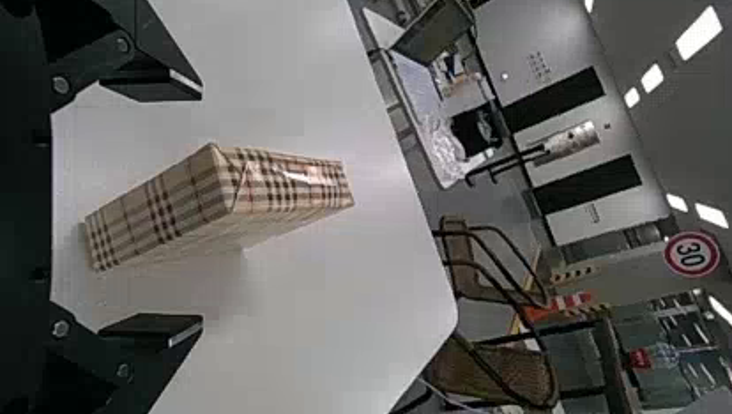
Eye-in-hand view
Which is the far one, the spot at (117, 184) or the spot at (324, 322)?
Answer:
spot at (324, 322)
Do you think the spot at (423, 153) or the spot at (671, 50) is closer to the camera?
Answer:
spot at (423, 153)
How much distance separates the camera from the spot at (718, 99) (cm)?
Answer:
423.0
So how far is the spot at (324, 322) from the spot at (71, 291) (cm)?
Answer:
21.0
